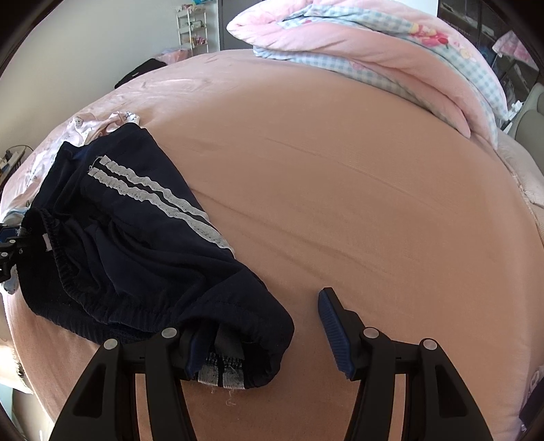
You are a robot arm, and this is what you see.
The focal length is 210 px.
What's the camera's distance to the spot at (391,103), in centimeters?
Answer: The depth is 35.4 cm.
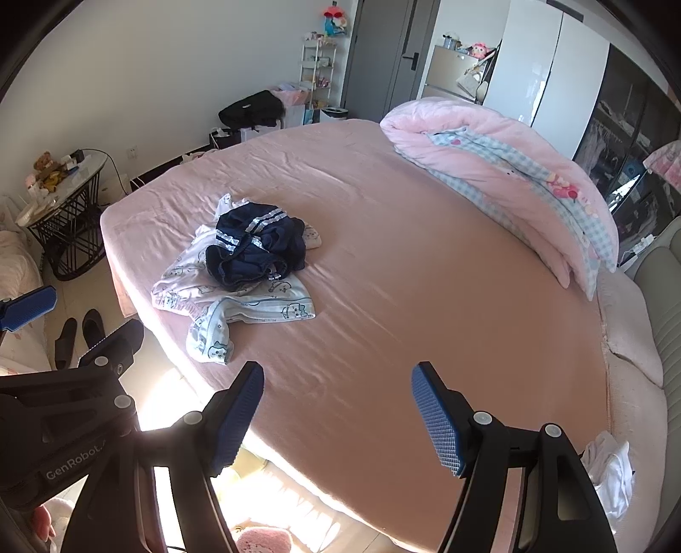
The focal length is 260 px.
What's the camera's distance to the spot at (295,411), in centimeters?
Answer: The depth is 32.8 cm.
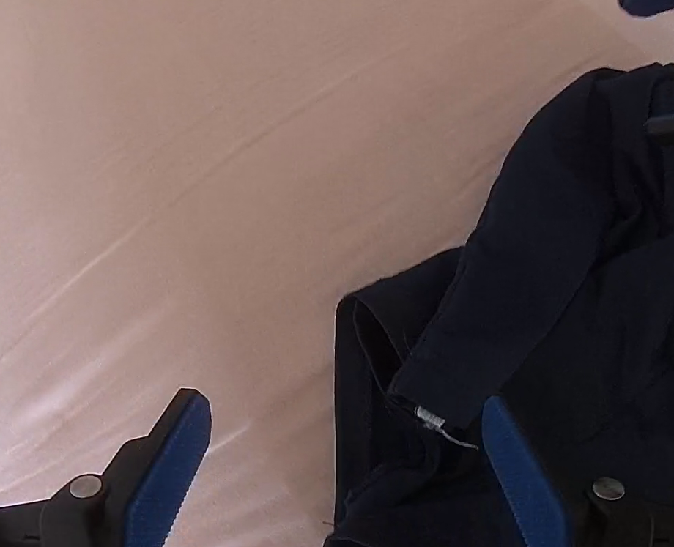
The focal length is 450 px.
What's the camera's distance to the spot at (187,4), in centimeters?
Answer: The depth is 21.5 cm.
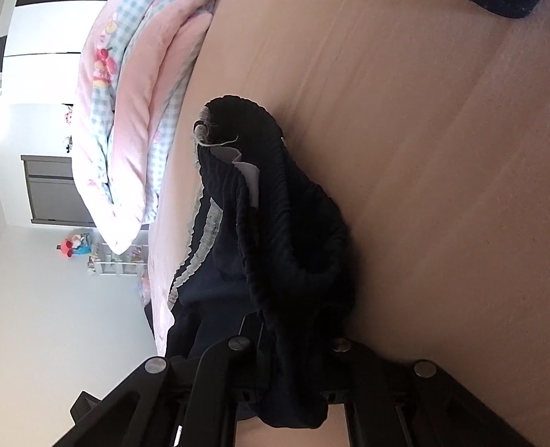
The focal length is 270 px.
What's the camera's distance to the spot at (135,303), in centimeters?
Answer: The depth is 224.4 cm.
